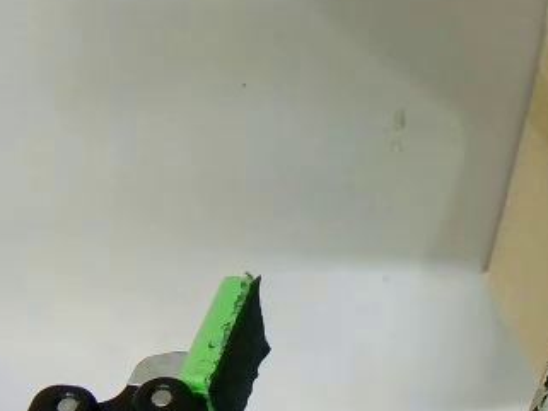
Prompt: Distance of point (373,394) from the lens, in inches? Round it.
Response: ~15 in

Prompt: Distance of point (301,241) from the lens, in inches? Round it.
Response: ~12 in

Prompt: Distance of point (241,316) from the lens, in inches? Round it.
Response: ~5 in

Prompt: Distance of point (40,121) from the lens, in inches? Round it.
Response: ~11 in

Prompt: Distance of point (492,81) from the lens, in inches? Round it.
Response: ~11 in

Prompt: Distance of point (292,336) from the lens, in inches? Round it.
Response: ~13 in

